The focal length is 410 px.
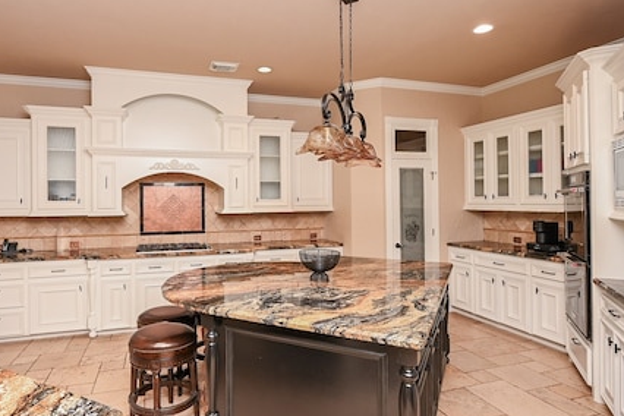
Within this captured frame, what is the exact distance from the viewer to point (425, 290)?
97.0 inches

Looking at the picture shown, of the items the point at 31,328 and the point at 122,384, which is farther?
the point at 31,328

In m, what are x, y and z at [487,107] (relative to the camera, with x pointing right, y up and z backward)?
(2.19, 1.28, -5.38)

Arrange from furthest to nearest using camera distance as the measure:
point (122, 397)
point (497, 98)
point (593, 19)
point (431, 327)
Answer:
point (497, 98) > point (593, 19) > point (122, 397) > point (431, 327)

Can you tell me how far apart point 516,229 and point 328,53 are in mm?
3024

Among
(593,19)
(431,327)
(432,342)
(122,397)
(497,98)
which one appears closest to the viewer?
(431,327)

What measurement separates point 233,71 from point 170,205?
1778 mm

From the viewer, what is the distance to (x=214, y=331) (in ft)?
7.11

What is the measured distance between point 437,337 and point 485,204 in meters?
2.83

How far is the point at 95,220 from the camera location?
4.47 m

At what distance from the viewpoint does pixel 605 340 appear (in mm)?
2843

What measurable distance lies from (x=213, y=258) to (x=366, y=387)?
2882 mm

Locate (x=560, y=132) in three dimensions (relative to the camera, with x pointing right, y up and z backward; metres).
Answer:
(2.39, 0.74, -4.21)

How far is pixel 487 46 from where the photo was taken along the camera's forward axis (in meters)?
3.90

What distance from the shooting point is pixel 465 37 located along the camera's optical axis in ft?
12.0

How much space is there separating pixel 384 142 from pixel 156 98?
2.67 m

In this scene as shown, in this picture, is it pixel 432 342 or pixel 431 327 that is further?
pixel 432 342

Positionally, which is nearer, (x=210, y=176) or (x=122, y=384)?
(x=122, y=384)

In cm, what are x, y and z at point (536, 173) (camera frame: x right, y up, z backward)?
(232, 37, -450)

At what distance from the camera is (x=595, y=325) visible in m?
3.05

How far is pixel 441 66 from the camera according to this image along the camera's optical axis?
4445 millimetres

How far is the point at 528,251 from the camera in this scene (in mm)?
4295

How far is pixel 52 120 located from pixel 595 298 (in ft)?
16.4
